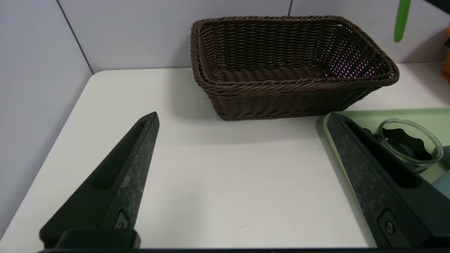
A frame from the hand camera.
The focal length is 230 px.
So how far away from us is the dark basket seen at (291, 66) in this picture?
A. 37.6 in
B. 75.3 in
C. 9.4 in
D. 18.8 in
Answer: D.
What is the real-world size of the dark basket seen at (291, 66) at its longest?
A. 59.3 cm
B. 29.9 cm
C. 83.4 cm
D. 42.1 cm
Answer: B.
